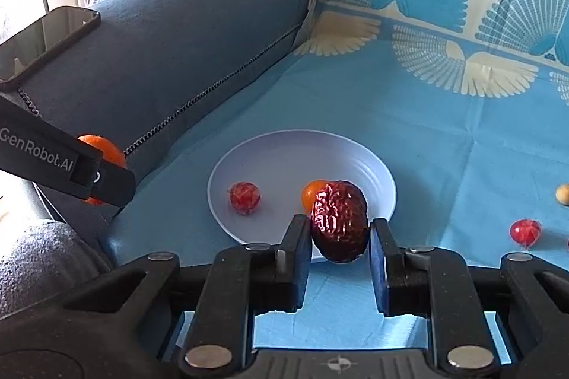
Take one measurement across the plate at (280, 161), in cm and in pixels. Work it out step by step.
Physical size ≈ 19.8 cm
Edges: (209, 202), (384, 164)
Size in the image = √((384 − 209)² + (202 − 164)²) = 179 px
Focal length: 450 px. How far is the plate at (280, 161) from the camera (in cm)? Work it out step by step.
Distance from the camera = focal length × physical size ÷ size in the image = 450 × 19.8 ÷ 179 = 49.8 cm
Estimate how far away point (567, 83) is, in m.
0.718
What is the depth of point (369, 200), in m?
0.487
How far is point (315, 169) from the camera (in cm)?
51.6
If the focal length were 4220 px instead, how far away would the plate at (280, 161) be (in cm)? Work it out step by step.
Distance from the camera = focal length × physical size ÷ size in the image = 4220 × 19.8 ÷ 179 = 466.8 cm
